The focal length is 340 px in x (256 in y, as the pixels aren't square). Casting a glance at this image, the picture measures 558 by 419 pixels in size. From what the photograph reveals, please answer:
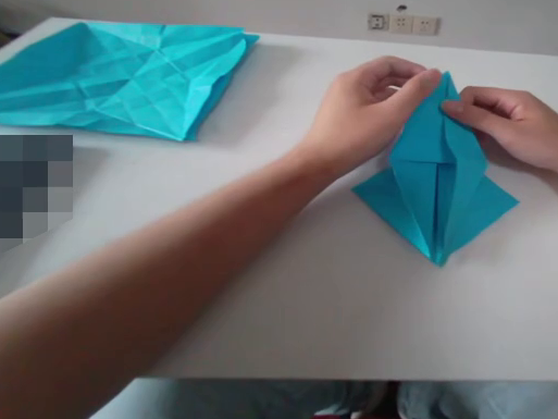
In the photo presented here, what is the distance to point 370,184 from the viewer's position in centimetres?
29.2

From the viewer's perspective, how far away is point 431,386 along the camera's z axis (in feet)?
2.126

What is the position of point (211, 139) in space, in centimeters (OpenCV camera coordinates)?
(-6.1, -8.7, 34.7)

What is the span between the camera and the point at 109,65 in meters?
0.417

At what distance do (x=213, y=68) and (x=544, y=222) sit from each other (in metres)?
0.385

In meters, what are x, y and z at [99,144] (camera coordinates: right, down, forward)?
(-0.149, -0.079, 0.359)

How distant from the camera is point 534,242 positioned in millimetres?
233

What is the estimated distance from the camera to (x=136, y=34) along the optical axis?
0.429m

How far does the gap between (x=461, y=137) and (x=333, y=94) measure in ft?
0.372

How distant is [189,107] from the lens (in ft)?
1.178

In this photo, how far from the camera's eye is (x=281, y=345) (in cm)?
27.4

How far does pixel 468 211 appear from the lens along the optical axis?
0.806 ft

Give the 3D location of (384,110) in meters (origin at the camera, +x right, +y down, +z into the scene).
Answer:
(0.070, -0.091, 0.225)

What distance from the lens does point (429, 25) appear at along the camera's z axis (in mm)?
936
